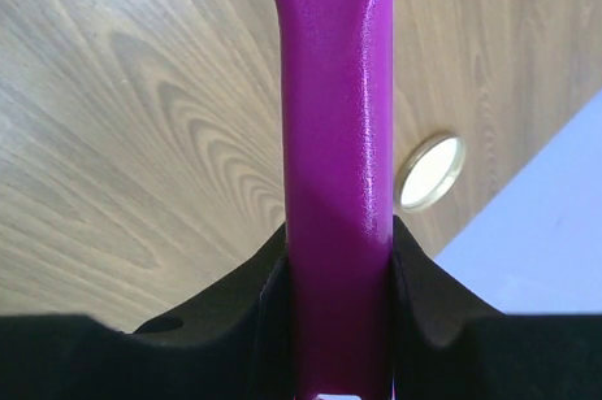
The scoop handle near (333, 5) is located 2.9 inches from the end effector's fingertips.
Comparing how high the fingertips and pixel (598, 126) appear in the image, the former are lower.
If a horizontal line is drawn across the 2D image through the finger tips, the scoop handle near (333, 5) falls above it.
